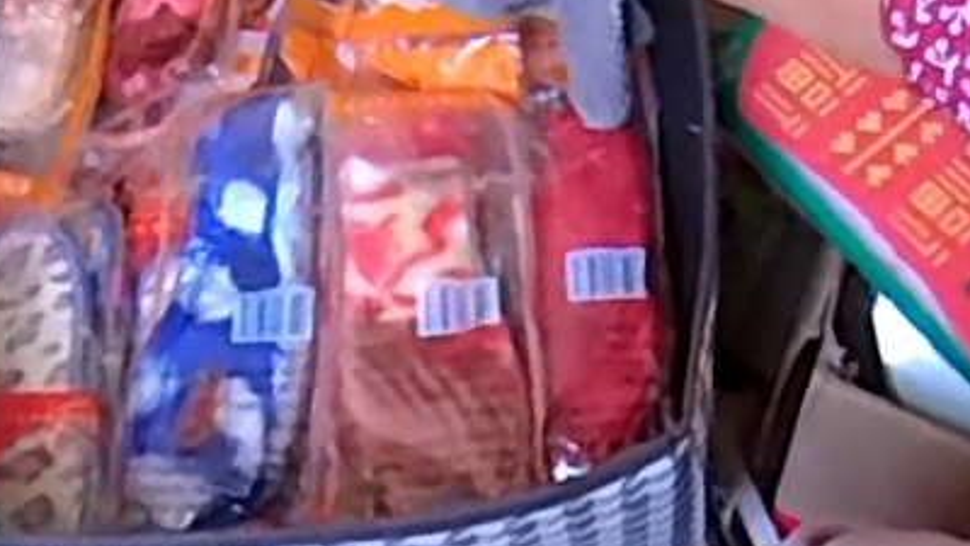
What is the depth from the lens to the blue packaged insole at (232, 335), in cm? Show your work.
Edge pixels: (246, 95), (207, 528)
Real span parallel to the image plane ≈ 17.6 cm
Apparent span = √((246 − 207)² + (528 − 95)²) = 435 px
Focal length ≈ 1480 px
Distance = focal length × real span ÷ apparent span = 1480 × 17.6 ÷ 435 = 59.9 cm
